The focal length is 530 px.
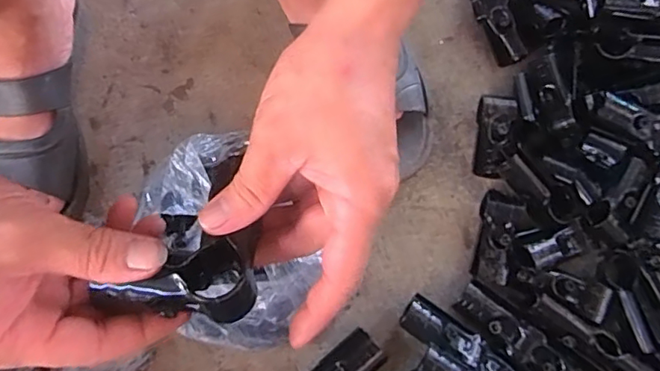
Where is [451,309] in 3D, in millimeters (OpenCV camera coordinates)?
(109, 110, 494)

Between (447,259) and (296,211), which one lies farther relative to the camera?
(447,259)

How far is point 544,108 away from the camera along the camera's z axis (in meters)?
0.519

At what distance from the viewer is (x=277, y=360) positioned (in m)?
0.481

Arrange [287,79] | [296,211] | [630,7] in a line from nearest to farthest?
[287,79] < [296,211] < [630,7]

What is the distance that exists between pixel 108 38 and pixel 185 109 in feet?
0.404

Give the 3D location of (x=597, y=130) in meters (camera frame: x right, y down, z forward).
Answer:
(0.249, -0.053, 0.496)

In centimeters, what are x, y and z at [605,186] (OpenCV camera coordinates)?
(25.9, 0.0, 50.7)

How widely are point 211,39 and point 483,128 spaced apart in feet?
0.981

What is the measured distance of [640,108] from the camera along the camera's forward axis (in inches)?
19.33

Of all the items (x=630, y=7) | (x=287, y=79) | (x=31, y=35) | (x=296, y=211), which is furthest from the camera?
(x=630, y=7)

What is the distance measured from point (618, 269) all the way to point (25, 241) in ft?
1.619

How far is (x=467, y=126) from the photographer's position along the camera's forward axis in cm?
54.6

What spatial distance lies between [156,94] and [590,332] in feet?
1.517

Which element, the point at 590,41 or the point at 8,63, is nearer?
the point at 8,63

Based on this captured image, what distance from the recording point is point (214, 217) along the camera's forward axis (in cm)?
27.6

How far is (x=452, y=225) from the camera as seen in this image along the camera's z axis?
52.0 cm

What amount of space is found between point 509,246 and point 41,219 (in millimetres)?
384

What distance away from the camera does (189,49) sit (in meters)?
0.556

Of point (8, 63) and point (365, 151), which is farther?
point (8, 63)

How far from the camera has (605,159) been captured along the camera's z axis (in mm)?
495

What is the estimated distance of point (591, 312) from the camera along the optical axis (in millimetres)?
481

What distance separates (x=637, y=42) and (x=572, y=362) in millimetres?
304
